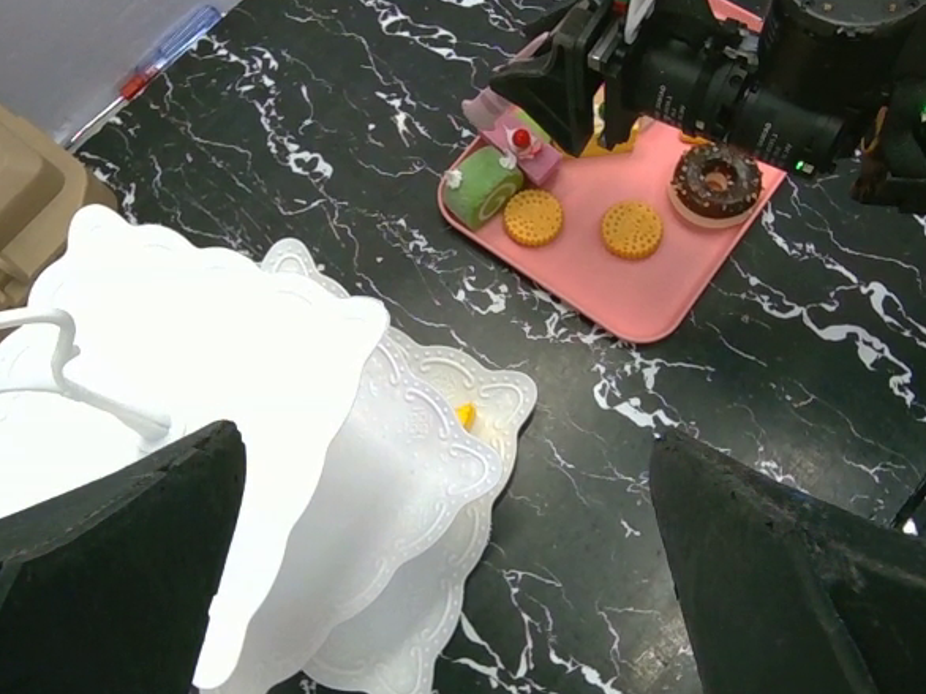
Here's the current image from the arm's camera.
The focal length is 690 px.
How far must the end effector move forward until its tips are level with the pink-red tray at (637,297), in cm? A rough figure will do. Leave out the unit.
29

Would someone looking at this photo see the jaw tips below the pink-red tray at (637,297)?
yes

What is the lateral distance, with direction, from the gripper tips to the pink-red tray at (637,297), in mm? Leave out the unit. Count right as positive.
142

